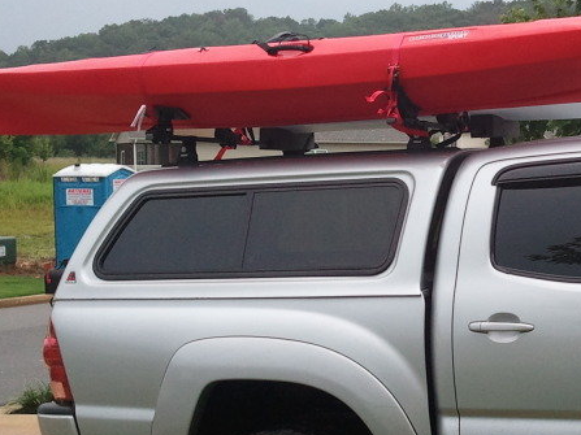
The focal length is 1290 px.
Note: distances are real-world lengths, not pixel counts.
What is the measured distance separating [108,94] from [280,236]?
3.29ft

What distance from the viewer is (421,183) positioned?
5124 mm

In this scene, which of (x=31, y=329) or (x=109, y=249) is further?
(x=31, y=329)

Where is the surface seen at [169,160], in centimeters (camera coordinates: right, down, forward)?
(-53, -25, 580)

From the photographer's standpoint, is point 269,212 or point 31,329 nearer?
point 269,212

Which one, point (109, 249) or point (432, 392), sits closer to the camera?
point (432, 392)

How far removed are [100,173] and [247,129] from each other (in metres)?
15.0

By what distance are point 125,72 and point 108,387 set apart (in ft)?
4.32

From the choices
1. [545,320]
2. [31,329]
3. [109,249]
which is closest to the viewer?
[545,320]

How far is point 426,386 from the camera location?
4.79 m

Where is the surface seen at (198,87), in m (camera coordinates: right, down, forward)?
(-0.38, -0.54, 5.49)

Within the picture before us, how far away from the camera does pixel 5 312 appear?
67.5ft

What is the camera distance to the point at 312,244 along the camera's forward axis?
526 centimetres

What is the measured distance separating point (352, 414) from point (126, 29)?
32.0 metres

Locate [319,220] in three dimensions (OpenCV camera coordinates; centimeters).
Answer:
(12, 1, 530)

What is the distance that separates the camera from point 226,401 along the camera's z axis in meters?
5.31

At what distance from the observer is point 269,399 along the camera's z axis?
17.4 ft

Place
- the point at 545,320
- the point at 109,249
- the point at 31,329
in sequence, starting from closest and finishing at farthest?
the point at 545,320 → the point at 109,249 → the point at 31,329

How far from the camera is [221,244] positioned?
544cm

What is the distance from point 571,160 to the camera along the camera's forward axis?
488 centimetres

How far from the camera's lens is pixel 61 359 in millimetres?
5525

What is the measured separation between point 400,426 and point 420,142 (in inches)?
48.7

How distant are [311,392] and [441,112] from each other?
1.27m
